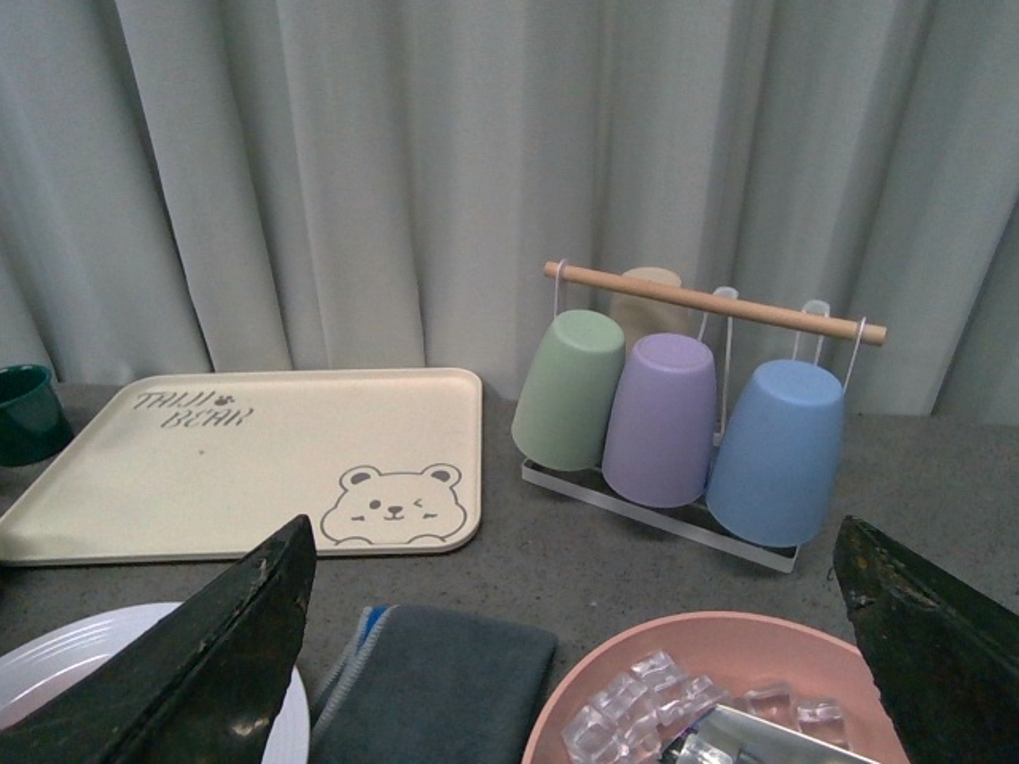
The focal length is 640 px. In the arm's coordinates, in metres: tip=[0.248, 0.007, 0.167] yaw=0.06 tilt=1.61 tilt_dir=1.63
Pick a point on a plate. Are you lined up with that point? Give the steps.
Plate: pixel (64, 656)
Going straight down, the gripper lands: below the image
Error right in the image ≈ -0.283 m
Error up in the image ≈ 0.179 m
Image right, in the arm's axes = (cos(yaw), sin(yaw)) = (cos(0.06), sin(0.06)) = (0.998, 0.060)
Image up, in the arm's axes = (-sin(yaw), cos(yaw)) = (-0.060, 0.998)
Move = error right * image right + error up * image up = -0.283 * (0.998, 0.060) + 0.179 * (-0.060, 0.998) = (-0.293, 0.162) m
Target = tip + move = (0.248, 0.007) + (-0.293, 0.162) = (-0.045, 0.169) m
Length of the move = sqrt((-0.293)^2 + 0.162^2) = 0.335 m
Lined up (within 0.02 m)? 0.335 >= 0.02, so no
